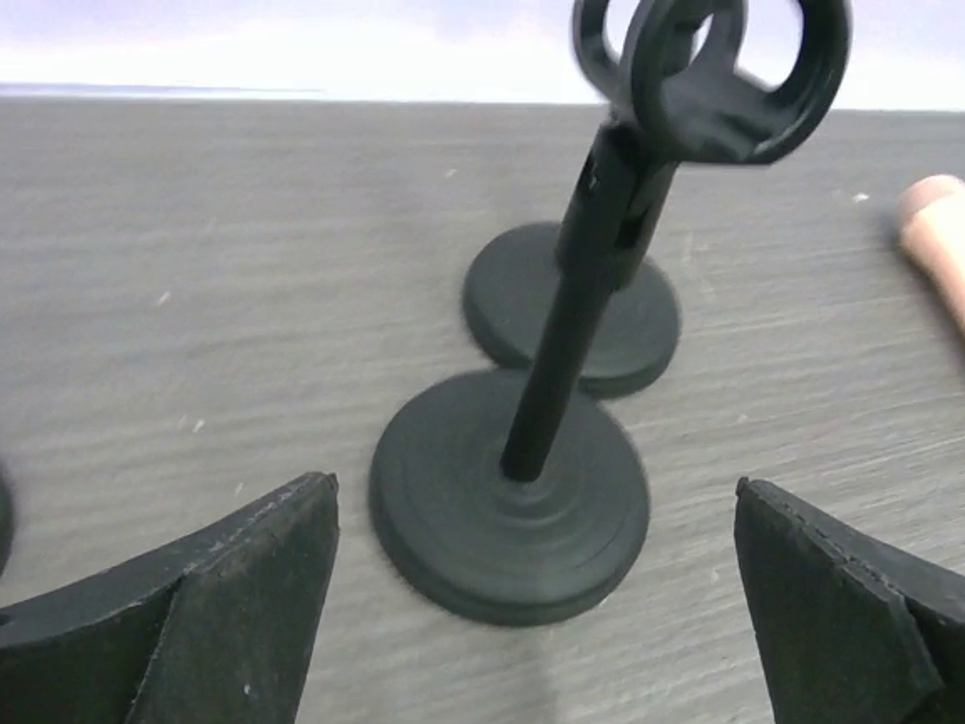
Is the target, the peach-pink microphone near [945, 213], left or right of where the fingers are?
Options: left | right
right
